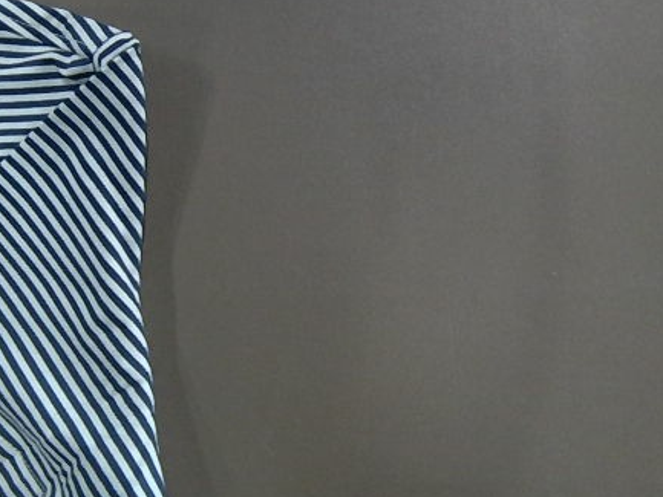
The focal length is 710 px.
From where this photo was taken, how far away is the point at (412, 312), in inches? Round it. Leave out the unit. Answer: 12
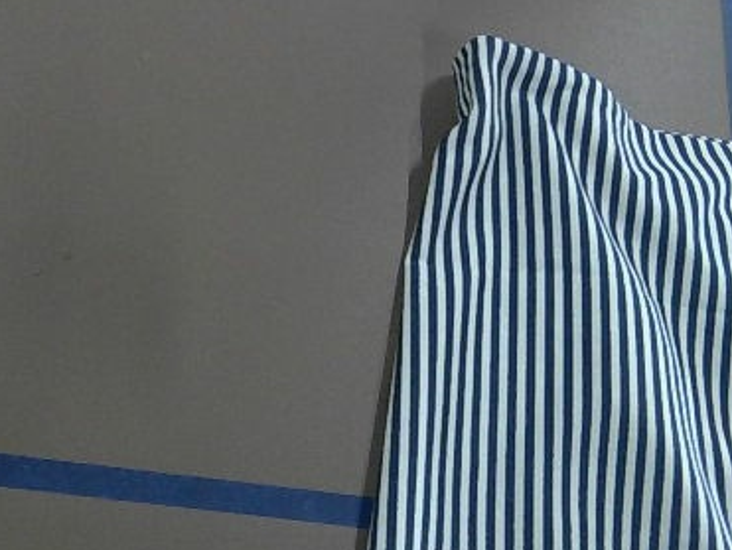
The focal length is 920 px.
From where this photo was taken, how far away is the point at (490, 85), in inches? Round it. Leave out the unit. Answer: 14
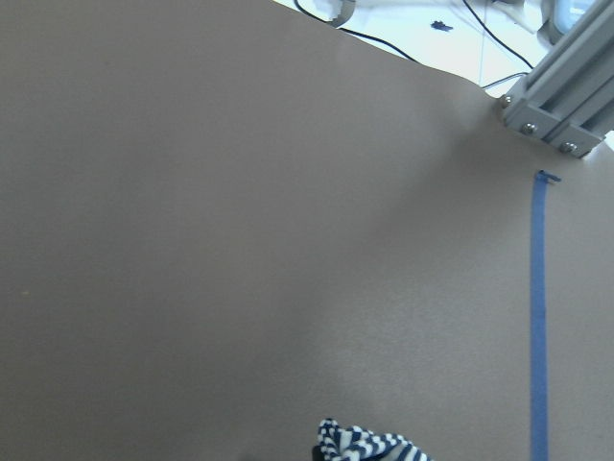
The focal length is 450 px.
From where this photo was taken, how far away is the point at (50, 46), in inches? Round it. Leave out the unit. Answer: 10
